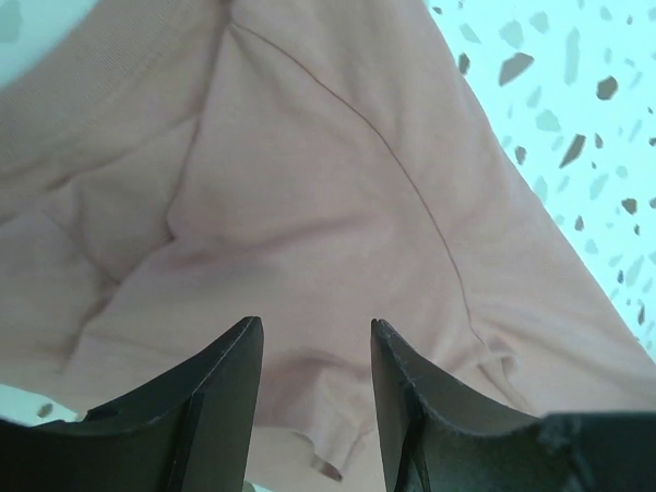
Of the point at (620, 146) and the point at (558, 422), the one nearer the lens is the point at (558, 422).
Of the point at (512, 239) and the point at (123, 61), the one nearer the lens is the point at (123, 61).
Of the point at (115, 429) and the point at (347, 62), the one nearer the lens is the point at (115, 429).
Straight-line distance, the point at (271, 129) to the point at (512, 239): 168 mm.
